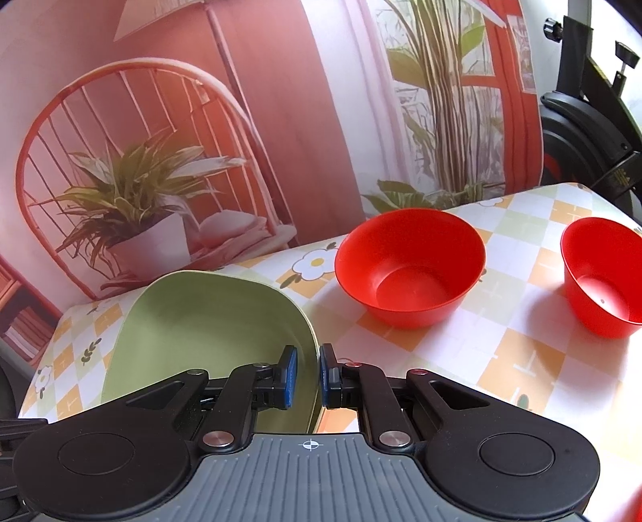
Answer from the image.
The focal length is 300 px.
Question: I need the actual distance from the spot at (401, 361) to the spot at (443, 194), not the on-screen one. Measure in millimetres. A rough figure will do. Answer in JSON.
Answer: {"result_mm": 374}

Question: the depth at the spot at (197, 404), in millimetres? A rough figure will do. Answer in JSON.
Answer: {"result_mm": 78}

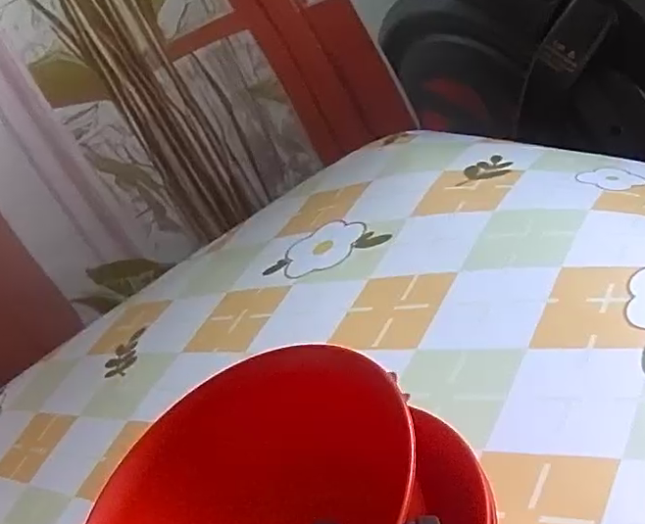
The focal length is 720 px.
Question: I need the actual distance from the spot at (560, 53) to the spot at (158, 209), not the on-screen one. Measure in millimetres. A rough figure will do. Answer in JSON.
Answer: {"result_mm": 410}

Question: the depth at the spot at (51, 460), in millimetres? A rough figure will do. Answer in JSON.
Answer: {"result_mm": 430}

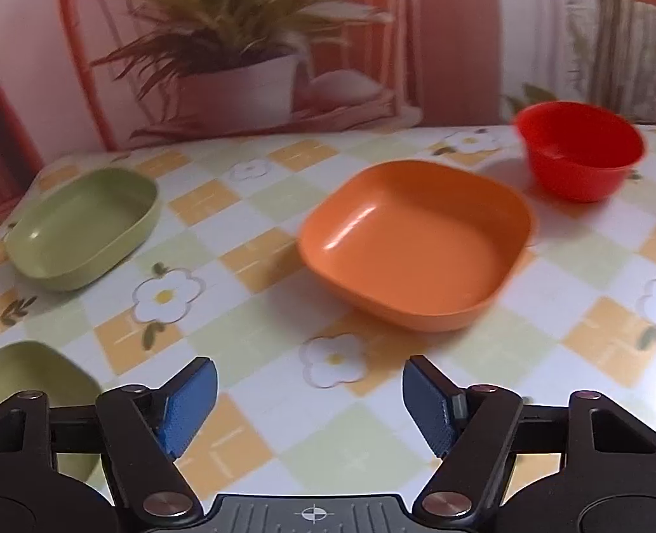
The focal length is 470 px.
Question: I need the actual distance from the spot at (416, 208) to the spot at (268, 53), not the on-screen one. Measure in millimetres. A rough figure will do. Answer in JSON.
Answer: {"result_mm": 288}

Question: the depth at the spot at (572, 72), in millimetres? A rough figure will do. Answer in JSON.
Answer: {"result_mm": 561}

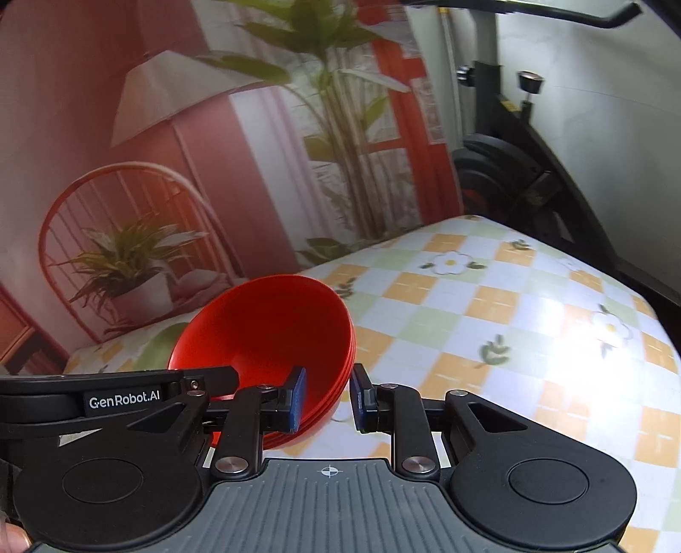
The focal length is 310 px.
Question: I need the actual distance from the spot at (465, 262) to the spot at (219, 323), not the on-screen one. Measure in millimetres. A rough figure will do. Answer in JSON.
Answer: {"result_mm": 349}

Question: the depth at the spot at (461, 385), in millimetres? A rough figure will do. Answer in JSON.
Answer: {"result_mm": 278}

